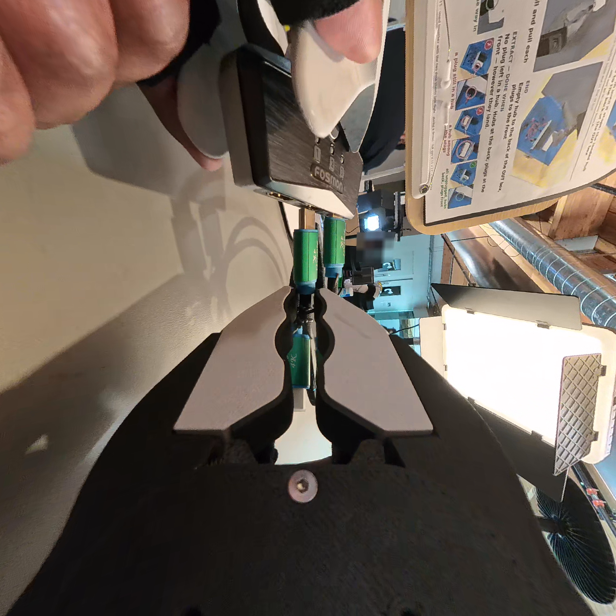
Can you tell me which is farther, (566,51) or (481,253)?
(481,253)

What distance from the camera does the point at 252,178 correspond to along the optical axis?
8.7cm

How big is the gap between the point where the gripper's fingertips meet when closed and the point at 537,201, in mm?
423

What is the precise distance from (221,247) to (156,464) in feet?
0.454

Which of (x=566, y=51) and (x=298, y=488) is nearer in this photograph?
(x=298, y=488)

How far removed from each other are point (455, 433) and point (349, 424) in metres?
0.025

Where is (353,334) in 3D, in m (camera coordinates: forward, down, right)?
(0.095, 0.010, 0.017)

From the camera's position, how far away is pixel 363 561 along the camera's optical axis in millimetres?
41

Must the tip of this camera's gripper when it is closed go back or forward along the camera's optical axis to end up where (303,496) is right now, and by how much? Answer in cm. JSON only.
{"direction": "back", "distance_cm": 9.2}

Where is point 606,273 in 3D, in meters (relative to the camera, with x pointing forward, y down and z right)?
(2.408, -0.318, 2.782)

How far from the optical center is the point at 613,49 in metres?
0.283

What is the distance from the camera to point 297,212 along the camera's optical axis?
1.070 ft

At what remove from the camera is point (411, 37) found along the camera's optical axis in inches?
10.61

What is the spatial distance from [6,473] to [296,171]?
0.417 feet

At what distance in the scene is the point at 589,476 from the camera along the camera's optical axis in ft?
7.774

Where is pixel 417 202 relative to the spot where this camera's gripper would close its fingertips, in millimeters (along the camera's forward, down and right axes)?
(223, -141, 157)

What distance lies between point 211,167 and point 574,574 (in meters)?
1.711

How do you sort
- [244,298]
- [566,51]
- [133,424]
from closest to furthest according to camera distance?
1. [133,424]
2. [244,298]
3. [566,51]

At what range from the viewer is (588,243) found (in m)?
2.782

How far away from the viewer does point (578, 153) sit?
340 millimetres

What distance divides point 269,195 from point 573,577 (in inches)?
67.10

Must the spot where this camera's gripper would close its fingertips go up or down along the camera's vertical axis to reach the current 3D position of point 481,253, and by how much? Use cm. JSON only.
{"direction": "up", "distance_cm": 82.8}

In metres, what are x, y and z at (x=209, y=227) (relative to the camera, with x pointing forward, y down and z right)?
(0.160, -0.050, -0.061)

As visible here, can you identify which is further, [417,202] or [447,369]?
[447,369]

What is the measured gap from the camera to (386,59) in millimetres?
862

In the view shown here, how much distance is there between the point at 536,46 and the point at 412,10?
0.461 feet

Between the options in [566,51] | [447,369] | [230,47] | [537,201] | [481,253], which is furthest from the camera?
[481,253]
